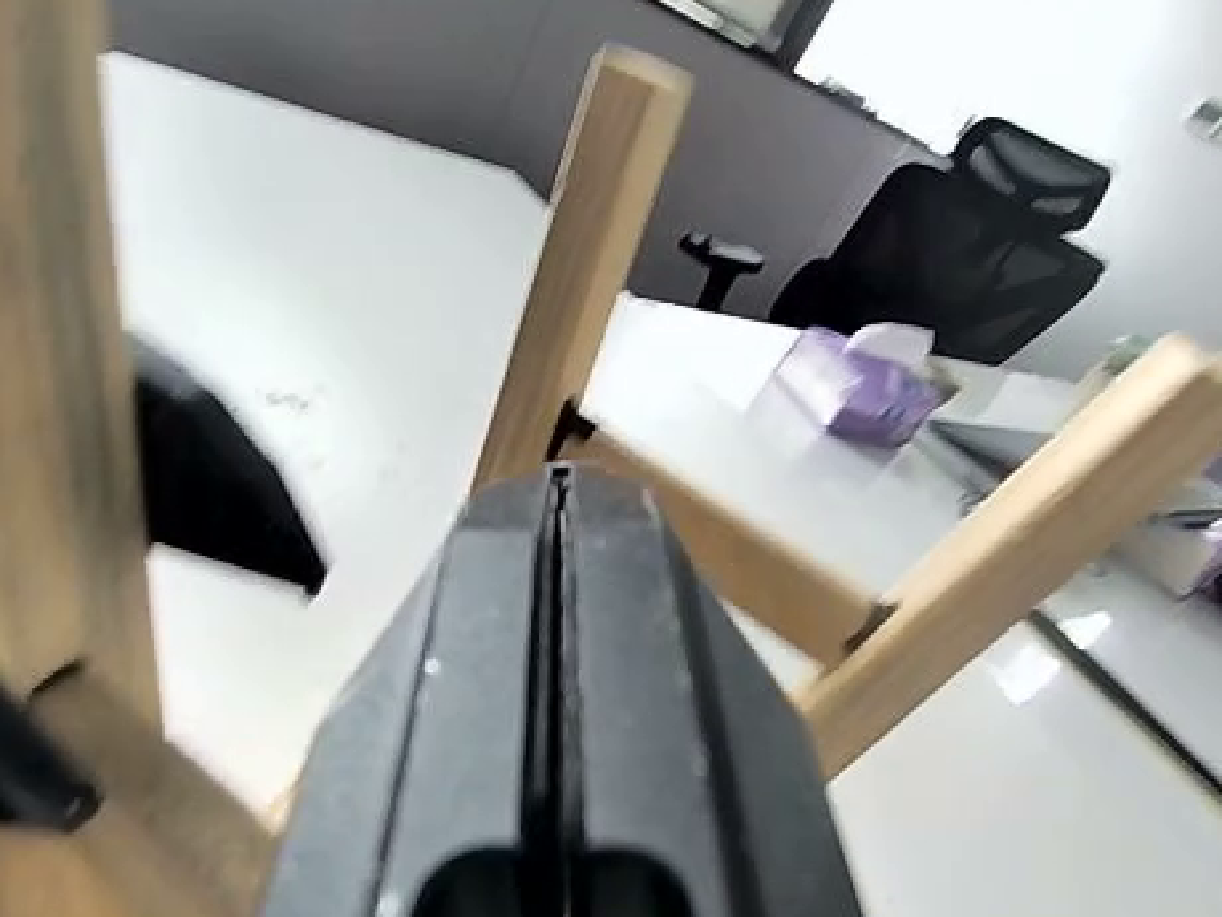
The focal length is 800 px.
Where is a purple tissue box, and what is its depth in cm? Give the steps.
Pixel: (867, 400)
Opposite edges: (784, 358), (920, 424)
Apparent span = √((920 - 784)² + (424 - 358)²) = 151 px
Real span ≈ 14.2 cm
Depth = focal length × real span / apparent span = 800 × 14.2 / 151 = 75.2 cm
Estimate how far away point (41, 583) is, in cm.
9.9
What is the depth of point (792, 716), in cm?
6.7
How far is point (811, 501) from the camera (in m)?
0.614
